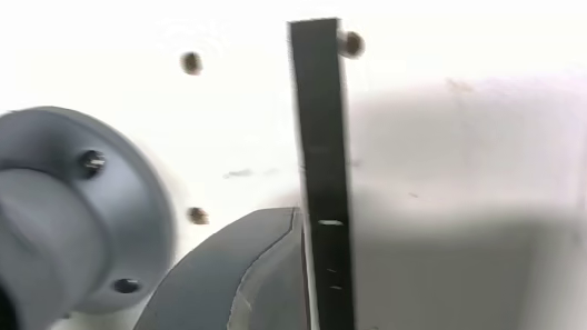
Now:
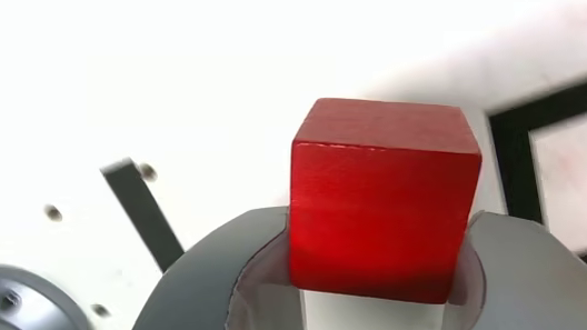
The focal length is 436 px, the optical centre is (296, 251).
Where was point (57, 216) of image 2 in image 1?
[195, 67]
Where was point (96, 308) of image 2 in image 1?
[191, 212]
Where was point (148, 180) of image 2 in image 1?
[347, 56]
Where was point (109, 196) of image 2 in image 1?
[282, 57]
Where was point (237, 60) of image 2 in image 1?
out of view
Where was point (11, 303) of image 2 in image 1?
[94, 172]
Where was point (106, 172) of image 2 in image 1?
[293, 26]
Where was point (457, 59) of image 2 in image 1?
out of view
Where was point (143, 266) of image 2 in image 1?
[283, 173]
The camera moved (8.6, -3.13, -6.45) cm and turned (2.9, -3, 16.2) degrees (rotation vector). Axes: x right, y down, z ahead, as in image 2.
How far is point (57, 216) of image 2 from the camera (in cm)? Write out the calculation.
Same point in image 1: (195, 67)
Lens distortion: small
With the camera's turn undone = (195, 67) rotated by (-2.9, 3, -16.2) degrees = (177, 125)
Shift in x = 177 - 57 = 120 px
Pixels from centre = 177 - 296 = -119 px
Depth = (focal length * move right - pixels from centre * move ahead) / shift = (436 * 8.6 - (-119) * (-6.45)) / 120 = (3749.6 - 767.55) / 120 = 2982.05 / 120 = 24.9 cm
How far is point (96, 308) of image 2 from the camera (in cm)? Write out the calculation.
Same point in image 1: (191, 212)
Lens distortion: small
With the camera's turn undone = (191, 212) rotated by (-2.9, 3, -16.2) degrees = (211, 261)
Shift in x = 211 - 96 = 115 px
Pixels from centre = 211 - 296 = -85 px
Depth = (focal length * move right - pixels from centre * move ahead) / shift = (436 * 8.6 - (-85) * (-6.45)) / 115 = (3749.6 - 548.25) / 115 = 3201.35 / 115 = 27.8 cm
